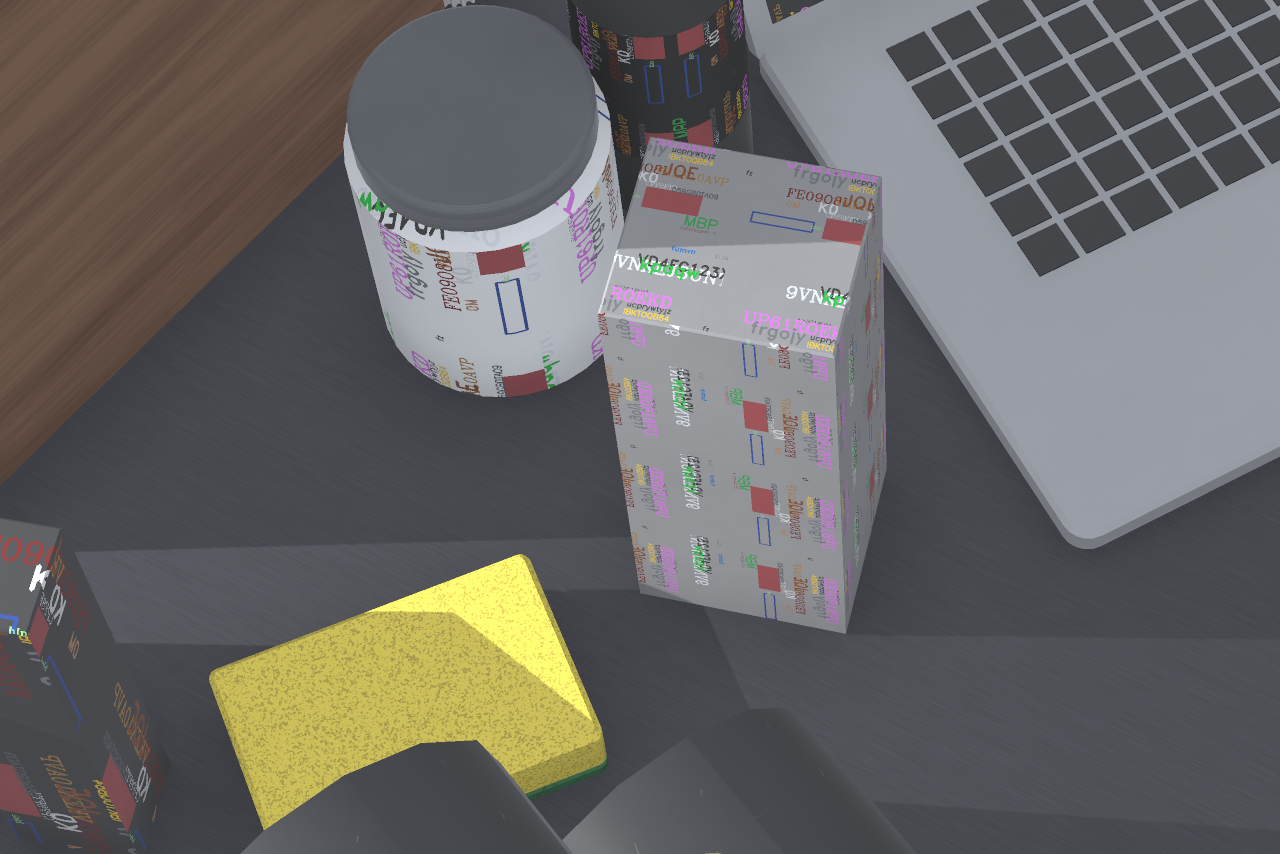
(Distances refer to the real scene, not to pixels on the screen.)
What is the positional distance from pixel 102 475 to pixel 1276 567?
16.07 inches

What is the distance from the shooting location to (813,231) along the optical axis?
106.5 centimetres

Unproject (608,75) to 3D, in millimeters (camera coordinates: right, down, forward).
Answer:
(-11, -120, 1220)

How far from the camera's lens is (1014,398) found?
1234 mm

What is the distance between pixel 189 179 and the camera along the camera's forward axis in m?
1.242

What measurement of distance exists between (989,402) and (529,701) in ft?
0.640

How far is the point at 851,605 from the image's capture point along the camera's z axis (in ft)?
3.965

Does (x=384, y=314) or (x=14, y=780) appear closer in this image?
(x=14, y=780)

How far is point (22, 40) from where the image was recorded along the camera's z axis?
43.85 inches

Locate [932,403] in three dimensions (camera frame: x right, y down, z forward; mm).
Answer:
(102, -8, 1249)

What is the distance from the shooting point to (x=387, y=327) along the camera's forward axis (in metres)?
1.270

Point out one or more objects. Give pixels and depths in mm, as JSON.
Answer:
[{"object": "sponge", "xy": [415, 691], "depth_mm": 1177}, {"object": "box", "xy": [749, 379], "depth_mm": 1069}]

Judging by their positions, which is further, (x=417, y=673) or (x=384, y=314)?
(x=384, y=314)

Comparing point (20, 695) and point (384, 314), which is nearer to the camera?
point (20, 695)

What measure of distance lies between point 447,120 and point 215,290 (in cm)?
15.8

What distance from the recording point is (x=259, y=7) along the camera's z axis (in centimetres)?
121.3

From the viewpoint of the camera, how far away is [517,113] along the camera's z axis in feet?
3.844

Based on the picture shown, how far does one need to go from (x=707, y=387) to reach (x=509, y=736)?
0.156m
